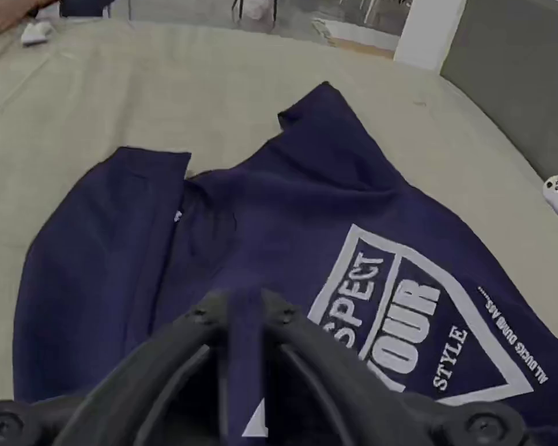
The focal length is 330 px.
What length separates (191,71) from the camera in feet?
1.841

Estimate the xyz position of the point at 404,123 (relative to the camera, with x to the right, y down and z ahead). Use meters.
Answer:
(0.254, -0.188, 0.604)

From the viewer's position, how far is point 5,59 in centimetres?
46.6

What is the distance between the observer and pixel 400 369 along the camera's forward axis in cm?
24.7

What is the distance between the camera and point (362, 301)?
28.5 cm

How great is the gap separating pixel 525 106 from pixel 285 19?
288.0 centimetres

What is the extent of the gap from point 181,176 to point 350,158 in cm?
21.8

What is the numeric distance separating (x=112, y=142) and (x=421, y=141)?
52.5cm

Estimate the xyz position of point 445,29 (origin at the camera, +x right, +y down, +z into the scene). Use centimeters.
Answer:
(65.0, -68.4, 98.3)

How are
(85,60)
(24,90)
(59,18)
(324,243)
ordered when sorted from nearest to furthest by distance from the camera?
(324,243), (24,90), (85,60), (59,18)

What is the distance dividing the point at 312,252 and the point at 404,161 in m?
0.280

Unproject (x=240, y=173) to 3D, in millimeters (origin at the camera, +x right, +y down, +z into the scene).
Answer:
(-43, -56, 363)

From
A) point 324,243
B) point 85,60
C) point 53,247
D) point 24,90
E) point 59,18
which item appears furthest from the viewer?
point 59,18

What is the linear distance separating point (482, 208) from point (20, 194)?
64.7 centimetres

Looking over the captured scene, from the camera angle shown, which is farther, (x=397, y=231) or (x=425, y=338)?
(x=397, y=231)

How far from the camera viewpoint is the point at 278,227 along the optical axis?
1.101 ft

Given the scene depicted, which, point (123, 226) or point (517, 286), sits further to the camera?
point (517, 286)

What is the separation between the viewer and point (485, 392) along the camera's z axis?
24.3 centimetres

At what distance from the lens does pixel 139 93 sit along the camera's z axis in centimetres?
47.5

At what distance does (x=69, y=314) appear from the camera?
0.227m

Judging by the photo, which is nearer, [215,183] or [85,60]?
[215,183]

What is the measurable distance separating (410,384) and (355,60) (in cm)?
81.1

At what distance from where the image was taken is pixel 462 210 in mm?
459
